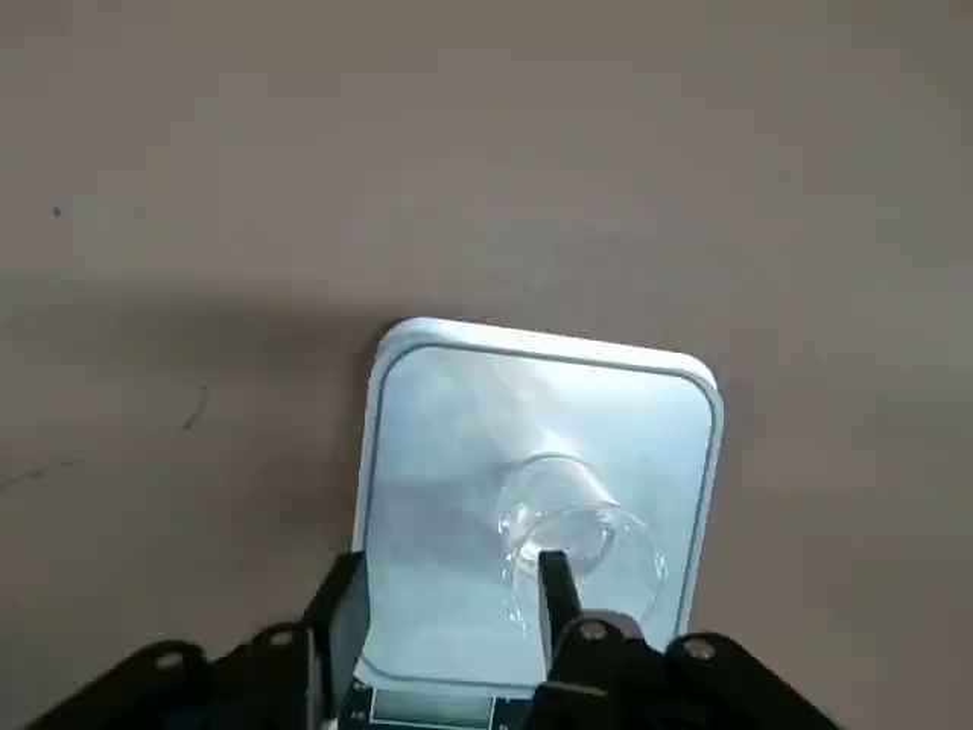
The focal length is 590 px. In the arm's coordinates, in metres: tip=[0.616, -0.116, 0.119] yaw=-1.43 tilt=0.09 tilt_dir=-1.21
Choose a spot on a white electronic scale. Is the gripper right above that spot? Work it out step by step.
White electronic scale: at (399, 501)
Spot straight below the gripper: (449, 488)
Error right in the picture ≈ -0.020 m
Error up in the picture ≈ -0.004 m
Picture right, in the arm's axes = (cos(yaw), sin(yaw)) = (cos(-1.43), sin(-1.43)) = (0.140, -0.990)
Picture up, in the arm's axes = (-sin(yaw), cos(yaw)) = (0.990, 0.140)
Move = error right × picture right + error up × picture up = -0.020 × (0.140, -0.990) + (-0.004) × (0.990, 0.140) = (-0.007, 0.019) m
Target = tip + move = (0.616, -0.116) + (-0.007, 0.019) = (0.609, -0.097) m
Length of the move = √((-0.007)² + 0.019²) = 0.02025 m
Lined up (within 0.02 m)? 0.02025 ≥ 0.02, so no
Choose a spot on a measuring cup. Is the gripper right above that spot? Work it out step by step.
Measuring cup: at (586, 533)
Spot straight below the gripper: (449, 488)
Error right in the picture ≈ 0.047 m
Error up in the picture ≈ -0.009 m
Picture right, in the arm's axes = (cos(yaw), sin(yaw)) = (cos(-1.43), sin(-1.43)) = (0.140, -0.990)
Picture up, in the arm's axes = (-sin(yaw), cos(yaw)) = (0.990, 0.140)
Move = error right × picture right + error up × picture up = 0.047 × (0.140, -0.990) + (-0.009) × (0.990, 0.140) = (-0.002, -0.048) m
Target = tip + move = (0.616, -0.116) + (-0.002, -0.048) = (0.614, -0.164) m
Length of the move = √((-0.002)² + (-0.048)²) = 0.048 m
Lined up (within 0.02 m)? 0.048 ≥ 0.02, so no
